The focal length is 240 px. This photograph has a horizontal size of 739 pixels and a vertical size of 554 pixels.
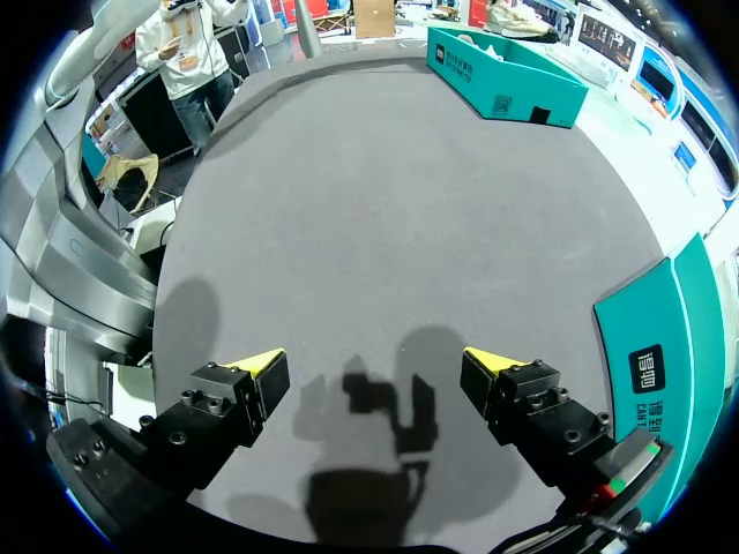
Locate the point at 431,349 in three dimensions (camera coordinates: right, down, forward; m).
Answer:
(0.056, 0.083, 0.228)

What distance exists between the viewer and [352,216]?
0.303m

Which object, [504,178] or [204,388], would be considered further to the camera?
[504,178]

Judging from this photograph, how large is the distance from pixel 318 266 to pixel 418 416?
19.4 centimetres

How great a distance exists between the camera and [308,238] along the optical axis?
293mm

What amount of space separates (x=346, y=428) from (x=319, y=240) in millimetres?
214

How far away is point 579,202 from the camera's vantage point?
11.75 inches

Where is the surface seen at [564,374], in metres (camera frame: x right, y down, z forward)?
(0.216, 0.125, 0.197)

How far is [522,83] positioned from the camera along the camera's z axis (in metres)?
0.313

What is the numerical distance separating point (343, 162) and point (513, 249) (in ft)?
0.892

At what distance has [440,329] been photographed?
23.6 cm

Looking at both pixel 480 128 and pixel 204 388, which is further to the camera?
pixel 480 128

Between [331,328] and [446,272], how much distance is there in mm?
136

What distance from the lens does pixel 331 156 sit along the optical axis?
0.359m

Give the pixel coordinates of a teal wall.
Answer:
(681, 335)

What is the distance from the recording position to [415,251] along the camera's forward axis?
0.276 meters

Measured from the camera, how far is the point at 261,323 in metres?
0.248

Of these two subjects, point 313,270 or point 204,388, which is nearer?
point 204,388
